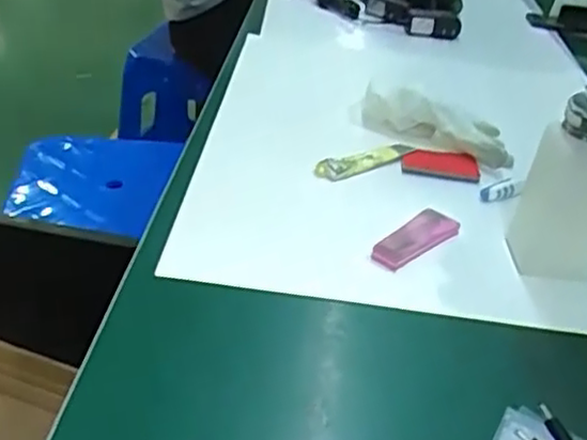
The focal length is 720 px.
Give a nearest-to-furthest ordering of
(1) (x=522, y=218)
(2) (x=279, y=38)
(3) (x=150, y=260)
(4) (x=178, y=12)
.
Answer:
1. (3) (x=150, y=260)
2. (1) (x=522, y=218)
3. (2) (x=279, y=38)
4. (4) (x=178, y=12)

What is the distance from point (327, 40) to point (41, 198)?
18.15 inches

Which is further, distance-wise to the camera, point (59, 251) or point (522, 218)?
point (59, 251)

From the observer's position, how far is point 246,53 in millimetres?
875

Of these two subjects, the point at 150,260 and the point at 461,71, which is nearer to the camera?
the point at 150,260

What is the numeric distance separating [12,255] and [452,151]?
17.60 inches

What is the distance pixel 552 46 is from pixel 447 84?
0.549ft

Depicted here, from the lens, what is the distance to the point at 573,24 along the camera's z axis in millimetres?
1135

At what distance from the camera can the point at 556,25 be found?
110.4 centimetres

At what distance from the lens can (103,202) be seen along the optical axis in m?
1.020

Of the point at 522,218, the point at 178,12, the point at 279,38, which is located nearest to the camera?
the point at 522,218

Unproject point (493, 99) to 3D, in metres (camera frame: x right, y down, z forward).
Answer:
(0.278, -0.167, 1.000)

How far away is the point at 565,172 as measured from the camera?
52.2 cm

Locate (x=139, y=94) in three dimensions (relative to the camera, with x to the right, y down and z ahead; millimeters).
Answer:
(-363, -296, 1683)

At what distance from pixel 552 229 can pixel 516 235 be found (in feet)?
0.090

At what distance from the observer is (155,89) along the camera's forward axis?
1.669 metres

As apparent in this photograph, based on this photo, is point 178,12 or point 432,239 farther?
point 178,12

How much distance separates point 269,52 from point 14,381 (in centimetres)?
49.9

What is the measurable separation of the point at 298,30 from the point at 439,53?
0.651 ft

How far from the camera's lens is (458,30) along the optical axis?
3.299 ft

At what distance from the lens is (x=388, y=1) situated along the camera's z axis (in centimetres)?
104.2

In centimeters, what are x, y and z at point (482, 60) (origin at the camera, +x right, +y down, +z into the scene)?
(26.0, -22.0, 99.0)

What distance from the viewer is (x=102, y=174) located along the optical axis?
1.067m
